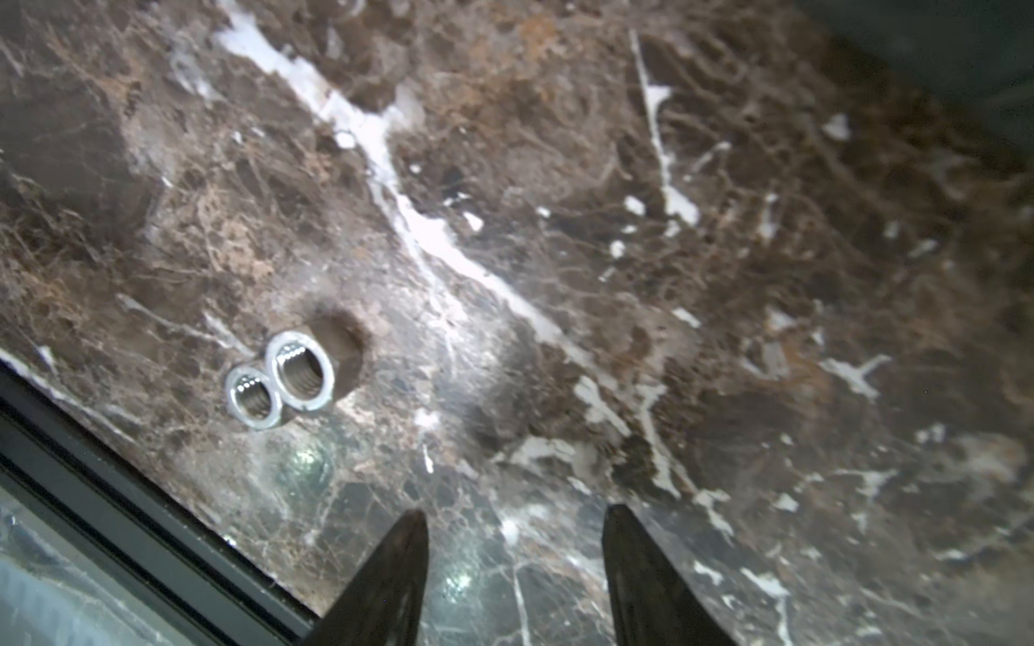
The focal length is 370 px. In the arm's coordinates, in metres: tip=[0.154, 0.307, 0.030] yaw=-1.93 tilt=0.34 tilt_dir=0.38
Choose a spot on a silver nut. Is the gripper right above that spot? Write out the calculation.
Silver nut: at (314, 357)
Where the gripper would land: (527, 478)
Offset right in the image ≈ -0.064 m
Offset up in the image ≈ 0.036 m
Image right, in the arm's axes = (cos(yaw), sin(yaw)) = (cos(-1.93), sin(-1.93)) = (-0.352, -0.936)
Image up, in the arm's axes = (-sin(yaw), cos(yaw)) = (0.936, -0.352)
Move = offset right × image right + offset up × image up = -0.064 × (-0.352, -0.936) + 0.036 × (0.936, -0.352) = (0.056, 0.047) m
Goal = tip + move = (0.154, 0.307) + (0.056, 0.047) = (0.210, 0.354) m
Length of the move = √(0.056² + 0.047²) = 0.073 m
Lined up (within 0.02 m)? 0.073 ≥ 0.02, so no
